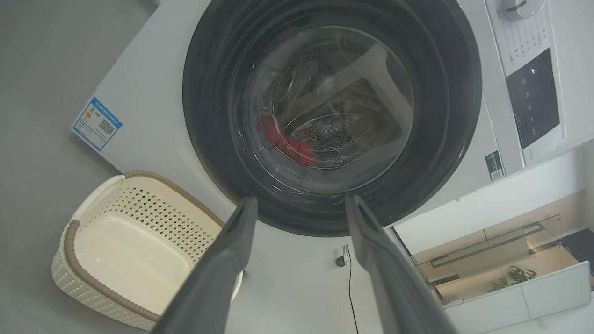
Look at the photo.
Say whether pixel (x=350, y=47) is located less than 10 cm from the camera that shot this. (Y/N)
N
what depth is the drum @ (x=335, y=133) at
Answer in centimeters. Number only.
44
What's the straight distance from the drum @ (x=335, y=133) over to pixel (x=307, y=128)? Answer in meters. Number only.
0.05
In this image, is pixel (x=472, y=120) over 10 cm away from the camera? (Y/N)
Y
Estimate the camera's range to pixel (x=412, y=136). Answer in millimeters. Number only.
376
